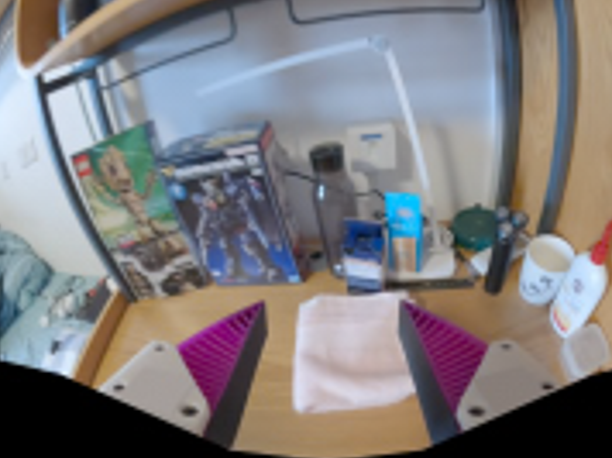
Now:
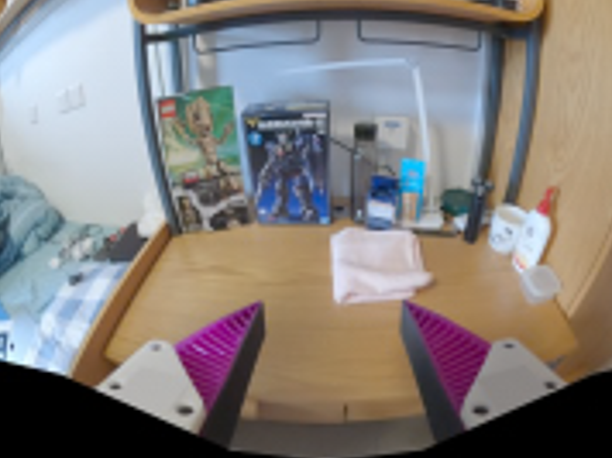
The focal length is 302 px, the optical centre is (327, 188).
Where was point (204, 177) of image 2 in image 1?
[140, 240]
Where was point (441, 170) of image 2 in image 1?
[451, 187]
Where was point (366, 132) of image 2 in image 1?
[328, 160]
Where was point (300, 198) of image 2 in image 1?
[255, 256]
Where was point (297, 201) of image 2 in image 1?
[252, 260]
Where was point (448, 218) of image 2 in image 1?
[463, 258]
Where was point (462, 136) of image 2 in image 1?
[474, 135]
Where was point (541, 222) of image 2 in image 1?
[593, 272]
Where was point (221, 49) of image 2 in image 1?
[139, 75]
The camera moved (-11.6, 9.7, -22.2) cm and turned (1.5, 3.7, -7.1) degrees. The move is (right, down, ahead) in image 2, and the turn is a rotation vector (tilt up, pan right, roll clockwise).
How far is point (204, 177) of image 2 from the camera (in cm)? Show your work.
Same point in image 1: (140, 240)
Lens distortion: too large to triangulate
Depth by eye: about 71.5 cm
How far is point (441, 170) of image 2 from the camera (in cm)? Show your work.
Same point in image 1: (451, 187)
Lens distortion: too large to triangulate
Depth by eye: about 88.4 cm
